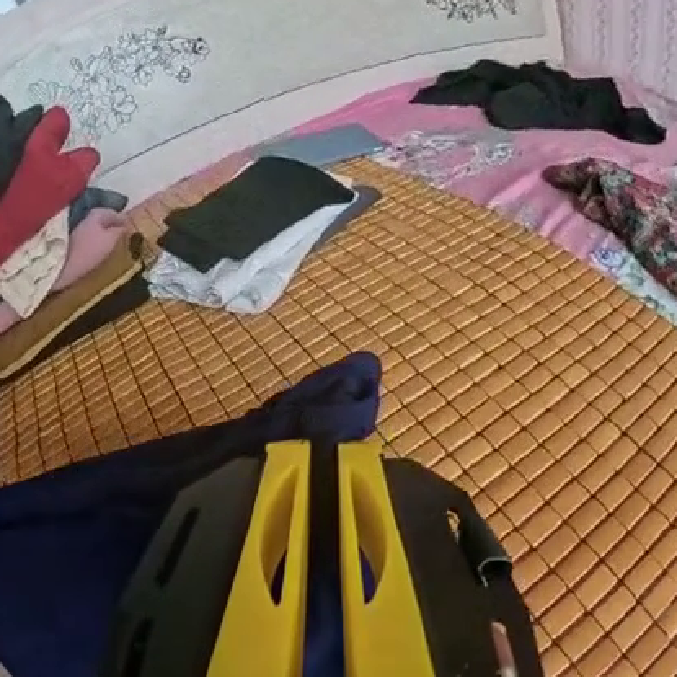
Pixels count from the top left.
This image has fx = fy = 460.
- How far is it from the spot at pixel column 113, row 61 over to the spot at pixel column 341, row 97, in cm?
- 52.2 centimetres.
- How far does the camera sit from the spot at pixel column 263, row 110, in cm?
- 98.3 centimetres.
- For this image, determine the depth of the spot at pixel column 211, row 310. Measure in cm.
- 59.9 centimetres.
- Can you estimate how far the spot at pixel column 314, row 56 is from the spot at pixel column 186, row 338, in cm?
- 79.3 centimetres.
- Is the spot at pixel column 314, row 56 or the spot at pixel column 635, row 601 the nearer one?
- The spot at pixel column 635, row 601.
